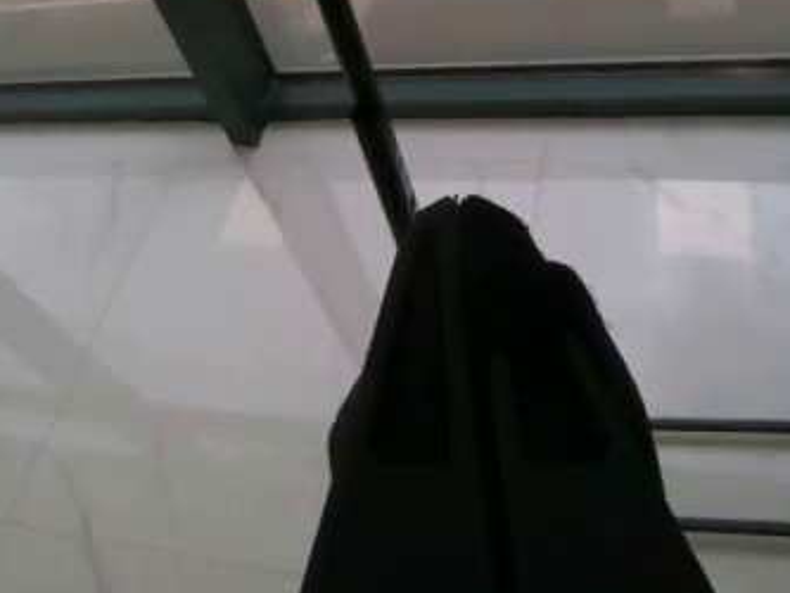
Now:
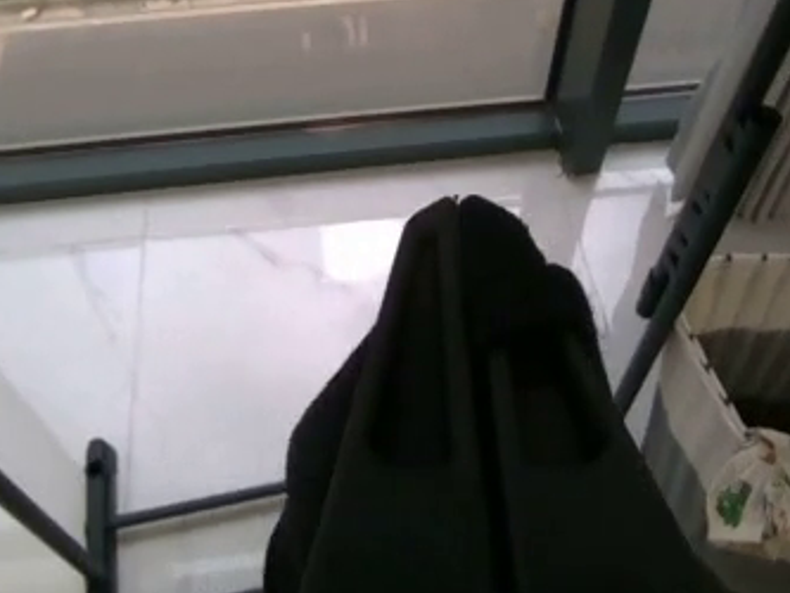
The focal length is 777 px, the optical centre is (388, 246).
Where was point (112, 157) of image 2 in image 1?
[519, 83]
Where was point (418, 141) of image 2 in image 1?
out of view
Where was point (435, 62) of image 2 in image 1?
out of view
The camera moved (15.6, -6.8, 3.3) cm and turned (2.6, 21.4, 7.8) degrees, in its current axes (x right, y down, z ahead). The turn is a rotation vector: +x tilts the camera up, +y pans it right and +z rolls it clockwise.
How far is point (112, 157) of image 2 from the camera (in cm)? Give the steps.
Same point in image 1: (519, 83)
Lens distortion: small
Corrected for the turn = (519, 83) rotated by (-2.6, -21.4, -7.8) degrees = (205, 122)
Parallax in x = 205 − 112 = 93 px
Pixels from centre = 205 − 388 = -183 px
Depth = (focal length × move right − pixels from centre × move ahead) / parallax = (777 × 15.6 − (-183) × 3.3) / 93 = (12121.2 − (-603.9)) / 93 = 12725.1 / 93 = 136.8 cm
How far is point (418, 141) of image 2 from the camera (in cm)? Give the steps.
Same point in image 1: out of view, so can't triangulate
Depth ≈ 139.4 cm
